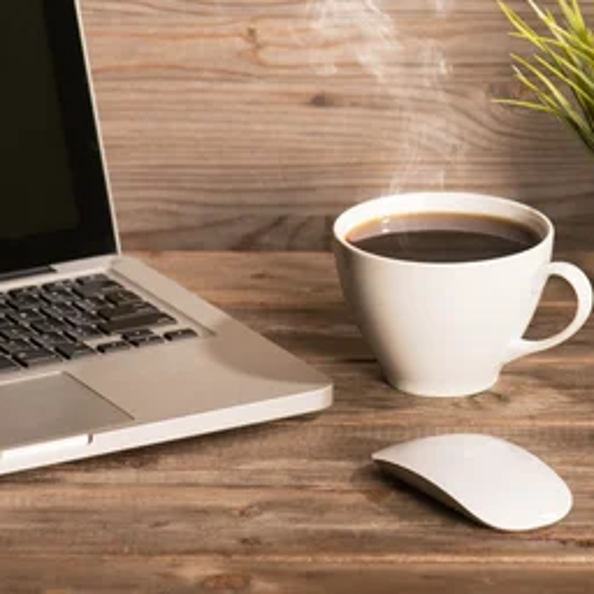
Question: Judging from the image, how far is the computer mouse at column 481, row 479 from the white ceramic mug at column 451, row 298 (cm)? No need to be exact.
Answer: 12 cm

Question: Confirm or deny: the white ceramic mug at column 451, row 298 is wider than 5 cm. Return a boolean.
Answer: true

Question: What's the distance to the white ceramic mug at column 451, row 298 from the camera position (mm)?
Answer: 1367 mm

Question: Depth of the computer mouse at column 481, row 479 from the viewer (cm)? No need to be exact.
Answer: 128 cm

